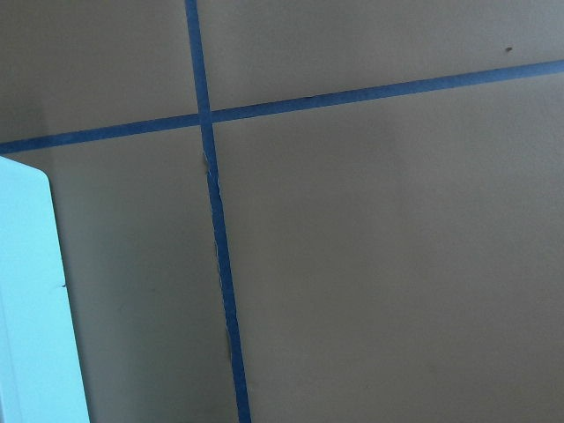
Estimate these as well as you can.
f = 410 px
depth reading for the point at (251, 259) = 336 mm
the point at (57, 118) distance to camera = 344 mm
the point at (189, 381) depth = 337 mm
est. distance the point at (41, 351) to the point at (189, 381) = 114 mm
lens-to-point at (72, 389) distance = 332 mm
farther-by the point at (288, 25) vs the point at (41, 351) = 44 mm
